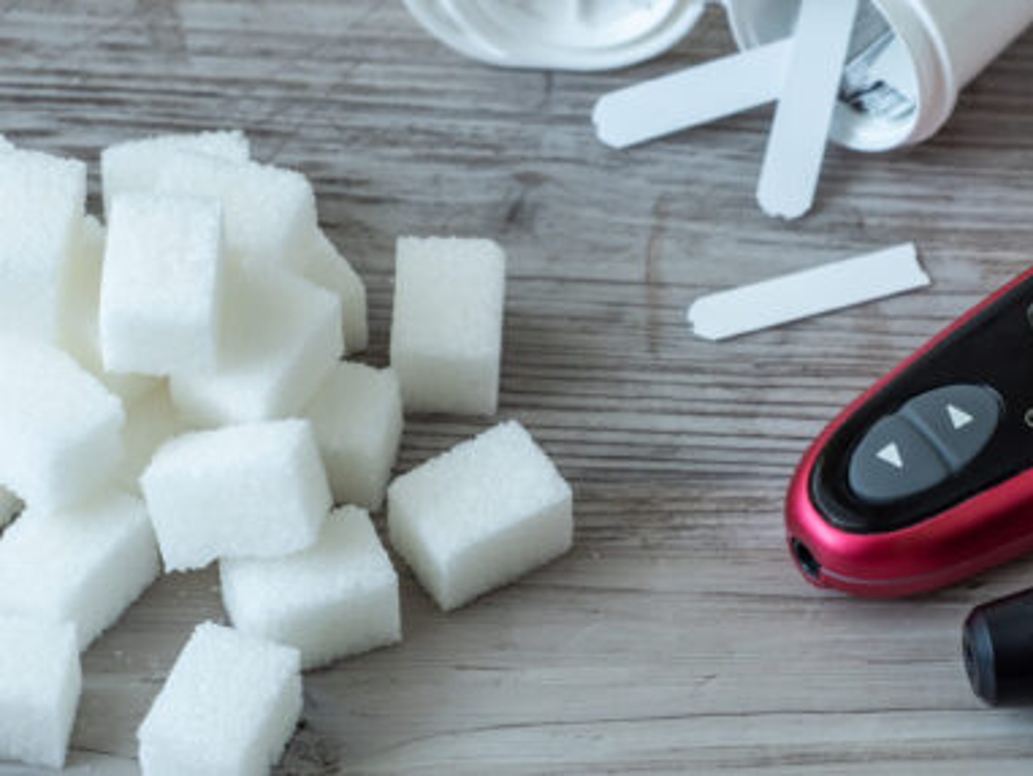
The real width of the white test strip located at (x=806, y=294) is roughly six millimetres.
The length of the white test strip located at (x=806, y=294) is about thirty-one millimetres.
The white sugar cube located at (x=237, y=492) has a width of twenty millimetres.
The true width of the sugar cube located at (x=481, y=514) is seventeen millimetres.
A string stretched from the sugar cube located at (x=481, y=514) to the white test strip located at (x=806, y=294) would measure fifty-nine millimetres.
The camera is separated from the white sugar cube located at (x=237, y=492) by three hundred eighty-two millimetres.
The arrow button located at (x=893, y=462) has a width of ten millimetres.
